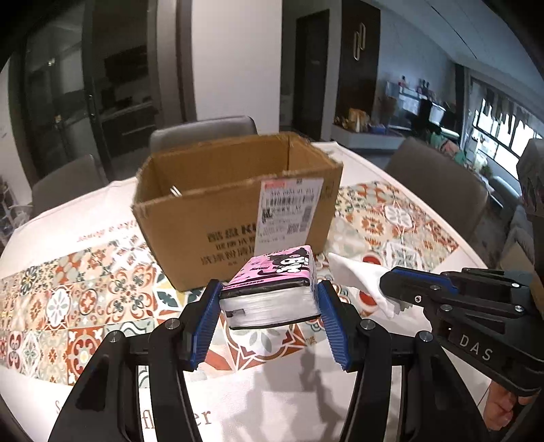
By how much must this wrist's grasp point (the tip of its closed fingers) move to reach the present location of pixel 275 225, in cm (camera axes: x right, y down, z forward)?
(0.7, -4.1, 10.8)

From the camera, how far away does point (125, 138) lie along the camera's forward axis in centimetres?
238.5

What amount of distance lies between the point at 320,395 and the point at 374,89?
3.131 m

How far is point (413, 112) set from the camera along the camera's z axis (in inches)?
94.96

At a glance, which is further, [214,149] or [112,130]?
[112,130]

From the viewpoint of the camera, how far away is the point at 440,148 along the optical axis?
93.8cm

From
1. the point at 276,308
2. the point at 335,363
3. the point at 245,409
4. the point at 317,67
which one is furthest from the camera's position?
the point at 317,67

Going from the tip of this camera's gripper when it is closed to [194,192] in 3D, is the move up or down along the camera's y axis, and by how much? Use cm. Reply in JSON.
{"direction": "up", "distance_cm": 6.9}

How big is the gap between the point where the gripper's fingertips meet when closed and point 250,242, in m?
0.117

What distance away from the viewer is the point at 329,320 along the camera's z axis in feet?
0.298

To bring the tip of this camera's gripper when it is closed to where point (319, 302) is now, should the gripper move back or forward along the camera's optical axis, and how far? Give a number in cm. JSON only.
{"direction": "back", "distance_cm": 2.4}

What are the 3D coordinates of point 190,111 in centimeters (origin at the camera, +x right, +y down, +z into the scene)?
(-50.1, -76.8, 111.0)

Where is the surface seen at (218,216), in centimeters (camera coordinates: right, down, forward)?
(-5.0, -1.5, 20.2)

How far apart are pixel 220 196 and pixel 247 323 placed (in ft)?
0.392

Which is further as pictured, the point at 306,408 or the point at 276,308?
the point at 306,408

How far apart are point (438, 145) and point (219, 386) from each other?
5.186 ft

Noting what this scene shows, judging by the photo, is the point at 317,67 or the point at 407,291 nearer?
the point at 407,291

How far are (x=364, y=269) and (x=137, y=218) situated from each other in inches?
8.20

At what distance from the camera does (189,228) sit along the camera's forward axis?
0.654ft

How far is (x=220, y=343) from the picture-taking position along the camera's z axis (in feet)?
0.712

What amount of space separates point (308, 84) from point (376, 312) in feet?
10.837

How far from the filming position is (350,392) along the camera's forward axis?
0.169 m

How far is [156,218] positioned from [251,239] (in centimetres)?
10.9

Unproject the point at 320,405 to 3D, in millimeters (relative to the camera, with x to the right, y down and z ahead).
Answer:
(55, 187, 161)

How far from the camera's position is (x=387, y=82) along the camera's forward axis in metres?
2.004

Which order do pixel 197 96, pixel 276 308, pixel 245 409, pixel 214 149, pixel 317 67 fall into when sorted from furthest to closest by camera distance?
pixel 317 67, pixel 197 96, pixel 214 149, pixel 245 409, pixel 276 308

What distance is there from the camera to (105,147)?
41.74 inches
